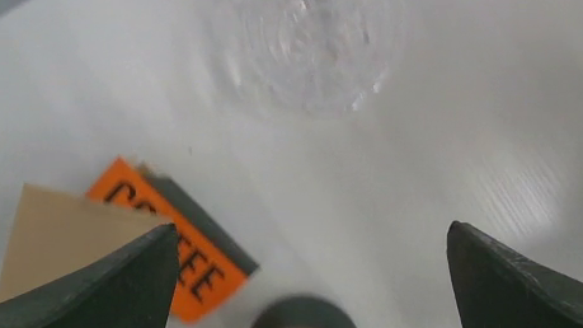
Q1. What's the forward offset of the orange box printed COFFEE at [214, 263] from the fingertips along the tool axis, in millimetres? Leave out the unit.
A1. 83

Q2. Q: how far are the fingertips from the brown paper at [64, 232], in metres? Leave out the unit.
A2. 0.250

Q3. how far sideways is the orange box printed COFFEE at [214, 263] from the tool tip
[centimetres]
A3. left 6.7

